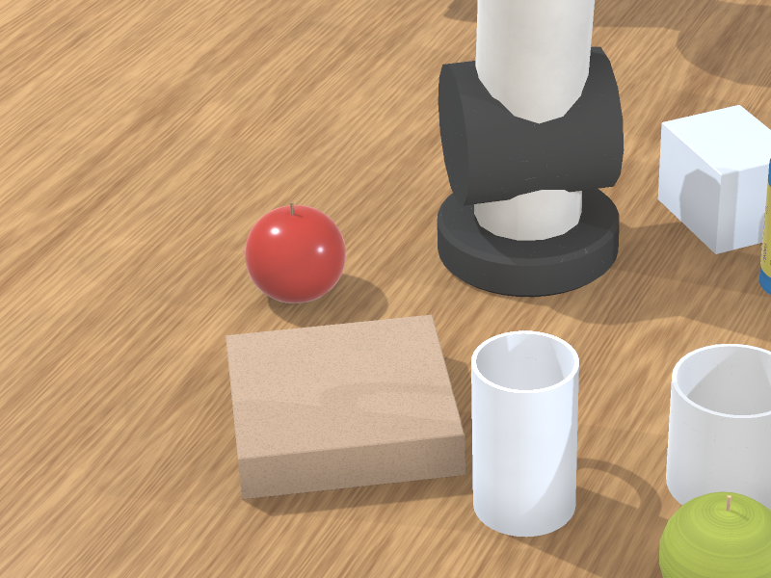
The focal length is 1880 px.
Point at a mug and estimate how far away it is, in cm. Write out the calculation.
Pixel: (524, 433)
Opposite edges: (525, 330), (525, 536)
Size in the image = 536 - 330 = 206 px
Real size ≈ 13.2 cm
Depth = focal length · real size / size in the image = 1880 · 13.2 / 206 = 120.5 cm
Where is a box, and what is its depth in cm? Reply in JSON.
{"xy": [717, 175], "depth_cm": 145.1}
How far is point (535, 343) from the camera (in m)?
1.20
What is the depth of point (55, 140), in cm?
168.6
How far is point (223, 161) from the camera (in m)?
1.64
